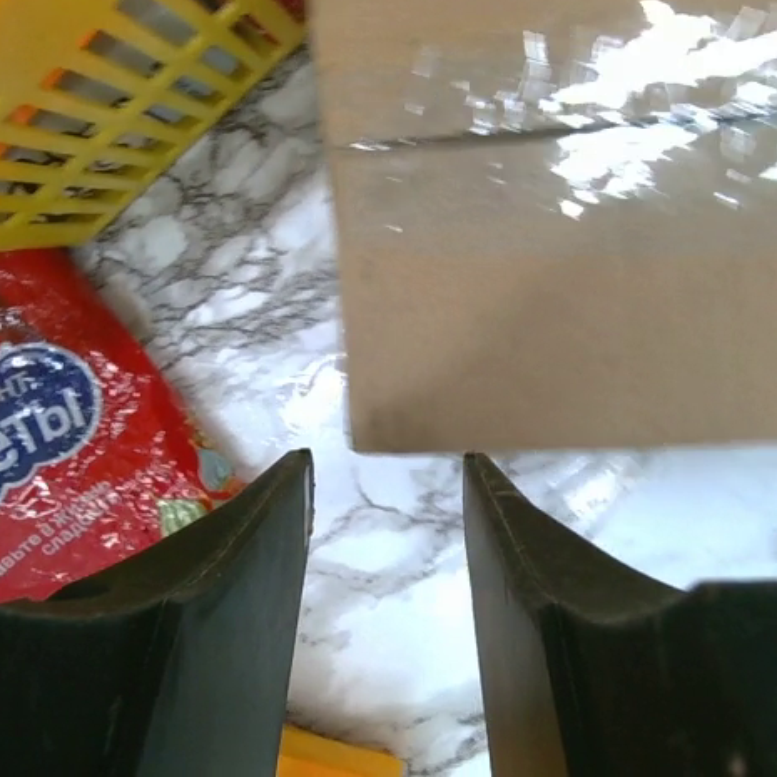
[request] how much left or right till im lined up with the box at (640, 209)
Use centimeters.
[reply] 6.2 cm to the right
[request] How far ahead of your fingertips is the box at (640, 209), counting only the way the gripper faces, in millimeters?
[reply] 54 mm
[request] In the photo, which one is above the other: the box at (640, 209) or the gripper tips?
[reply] the box at (640, 209)
